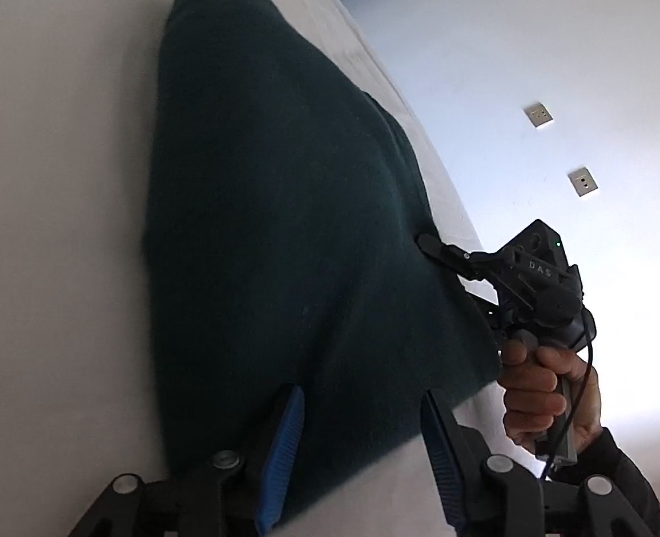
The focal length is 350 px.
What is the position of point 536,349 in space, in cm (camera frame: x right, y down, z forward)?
(17.2, 6.6, 25.1)

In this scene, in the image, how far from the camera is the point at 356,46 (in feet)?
1.979

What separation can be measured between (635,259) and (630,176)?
308 millimetres

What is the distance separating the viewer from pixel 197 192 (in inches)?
4.53

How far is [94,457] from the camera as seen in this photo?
0.212 feet

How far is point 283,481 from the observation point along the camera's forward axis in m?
0.081

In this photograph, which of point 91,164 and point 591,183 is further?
point 591,183

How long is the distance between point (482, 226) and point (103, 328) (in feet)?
4.394

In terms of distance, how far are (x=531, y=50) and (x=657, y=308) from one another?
1152 millimetres

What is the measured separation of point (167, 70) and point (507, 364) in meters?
0.299

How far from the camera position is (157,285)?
0.342 ft

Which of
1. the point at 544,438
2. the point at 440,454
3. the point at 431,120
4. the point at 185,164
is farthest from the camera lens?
the point at 431,120

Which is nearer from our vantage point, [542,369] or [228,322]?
[228,322]

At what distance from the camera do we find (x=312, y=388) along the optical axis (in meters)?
0.129

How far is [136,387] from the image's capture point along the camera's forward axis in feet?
0.275

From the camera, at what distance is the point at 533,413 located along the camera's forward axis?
0.228 metres

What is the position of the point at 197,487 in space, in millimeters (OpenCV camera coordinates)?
(-31, 48, 64)

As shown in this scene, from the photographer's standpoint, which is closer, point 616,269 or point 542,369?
point 542,369

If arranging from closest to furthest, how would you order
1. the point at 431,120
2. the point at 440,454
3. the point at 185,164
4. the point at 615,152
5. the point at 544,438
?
the point at 440,454 < the point at 185,164 < the point at 544,438 < the point at 615,152 < the point at 431,120

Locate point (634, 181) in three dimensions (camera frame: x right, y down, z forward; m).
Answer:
(1.097, -0.353, 0.893)

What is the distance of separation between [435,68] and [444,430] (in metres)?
1.622

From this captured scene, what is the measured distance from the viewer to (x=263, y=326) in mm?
117

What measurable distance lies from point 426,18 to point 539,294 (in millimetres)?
1701
